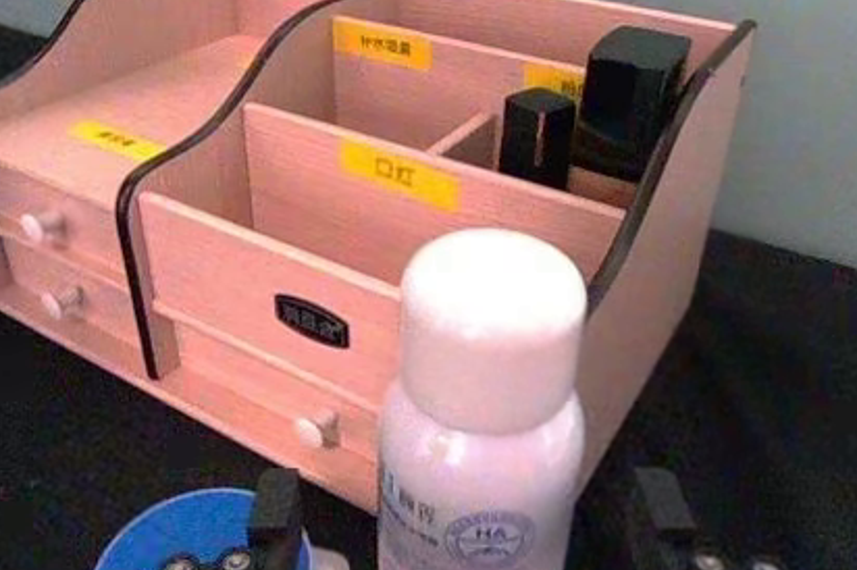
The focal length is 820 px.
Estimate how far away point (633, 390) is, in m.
0.323
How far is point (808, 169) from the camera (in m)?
0.429
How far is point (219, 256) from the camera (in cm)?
27.7
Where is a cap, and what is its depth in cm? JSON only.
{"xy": [489, 296], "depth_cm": 14.8}
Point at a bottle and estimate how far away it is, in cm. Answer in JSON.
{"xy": [481, 433], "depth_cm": 15.4}
